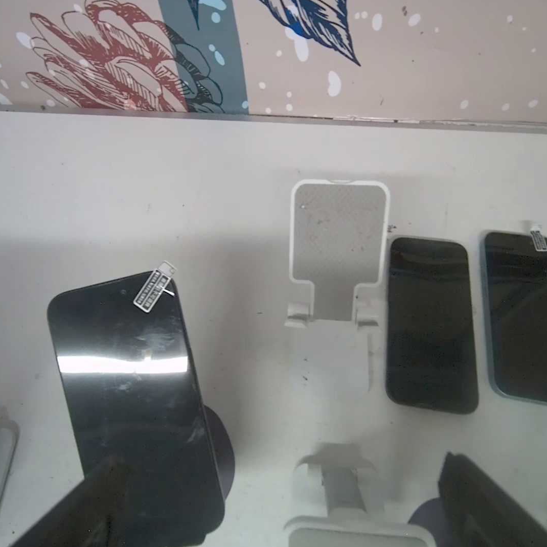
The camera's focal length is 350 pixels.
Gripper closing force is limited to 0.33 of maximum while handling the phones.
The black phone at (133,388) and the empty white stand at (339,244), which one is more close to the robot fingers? That would be the black phone.
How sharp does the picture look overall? Slightly soft and hazy
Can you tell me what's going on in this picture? Several dark-screened phones and some white stands sit on a white surface beside a pink panel with floral artwork, with dark gripper tips at the bottom edge.
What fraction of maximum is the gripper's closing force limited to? 0.33 of maximum
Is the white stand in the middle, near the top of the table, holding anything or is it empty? It is empty
